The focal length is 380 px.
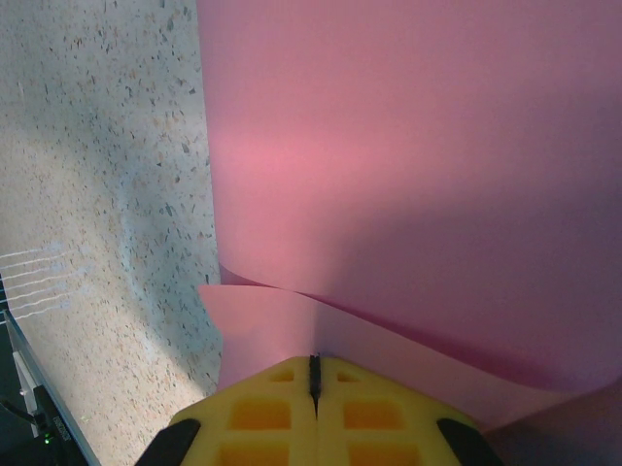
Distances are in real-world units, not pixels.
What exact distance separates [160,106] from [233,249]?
5.4cm

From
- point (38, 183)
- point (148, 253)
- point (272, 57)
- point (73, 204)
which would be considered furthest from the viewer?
point (38, 183)

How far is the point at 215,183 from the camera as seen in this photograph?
11.1 cm

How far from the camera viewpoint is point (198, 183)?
117mm

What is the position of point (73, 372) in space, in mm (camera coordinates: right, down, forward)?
(-204, 116, 321)

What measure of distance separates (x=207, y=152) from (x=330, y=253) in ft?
0.168

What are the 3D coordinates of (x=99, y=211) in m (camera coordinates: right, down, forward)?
(-0.105, -0.013, 0.186)

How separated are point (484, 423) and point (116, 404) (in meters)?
0.248

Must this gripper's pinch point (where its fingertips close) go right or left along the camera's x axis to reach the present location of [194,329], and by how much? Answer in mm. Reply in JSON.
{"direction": "left", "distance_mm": 45}

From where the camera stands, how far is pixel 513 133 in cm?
5.5

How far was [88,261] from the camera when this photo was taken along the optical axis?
21.7 centimetres

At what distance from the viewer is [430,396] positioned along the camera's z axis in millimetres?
72

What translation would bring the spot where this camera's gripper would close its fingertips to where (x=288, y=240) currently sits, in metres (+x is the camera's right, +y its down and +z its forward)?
(-0.007, -0.034, 0.001)

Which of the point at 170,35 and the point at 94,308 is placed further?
the point at 94,308

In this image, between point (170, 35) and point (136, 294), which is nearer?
point (170, 35)

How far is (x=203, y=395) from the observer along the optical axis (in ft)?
0.485

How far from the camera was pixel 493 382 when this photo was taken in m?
0.065

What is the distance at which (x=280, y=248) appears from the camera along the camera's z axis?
0.096 metres

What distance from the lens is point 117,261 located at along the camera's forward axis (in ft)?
0.604

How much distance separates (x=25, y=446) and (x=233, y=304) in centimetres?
44.2

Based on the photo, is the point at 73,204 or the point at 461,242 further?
the point at 73,204

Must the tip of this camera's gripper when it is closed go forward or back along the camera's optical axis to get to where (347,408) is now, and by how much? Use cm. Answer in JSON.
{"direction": "back", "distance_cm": 2.4}

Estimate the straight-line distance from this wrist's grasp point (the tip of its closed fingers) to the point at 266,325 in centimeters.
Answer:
2.1

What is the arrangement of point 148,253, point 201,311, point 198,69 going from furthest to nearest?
point 148,253 > point 201,311 > point 198,69

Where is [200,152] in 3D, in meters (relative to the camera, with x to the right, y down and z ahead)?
(-0.033, -0.025, 0.113)

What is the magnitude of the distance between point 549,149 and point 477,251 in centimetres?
1.9

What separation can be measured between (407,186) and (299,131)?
2.9cm
